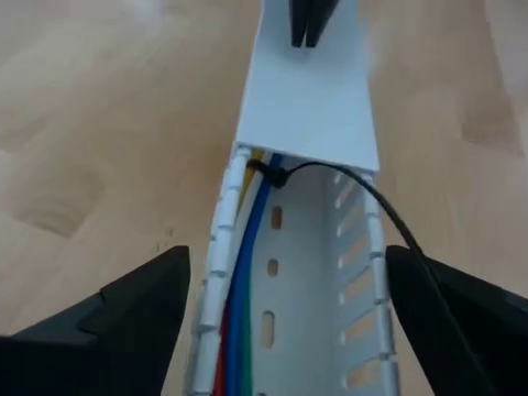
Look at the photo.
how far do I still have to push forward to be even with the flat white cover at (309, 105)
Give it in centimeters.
~4.0 cm.

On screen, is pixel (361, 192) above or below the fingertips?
Above.

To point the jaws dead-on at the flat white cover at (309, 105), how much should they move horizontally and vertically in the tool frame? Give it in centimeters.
0.8 cm to the right and 4.4 cm up.

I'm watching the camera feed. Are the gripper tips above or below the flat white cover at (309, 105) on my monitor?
Below.

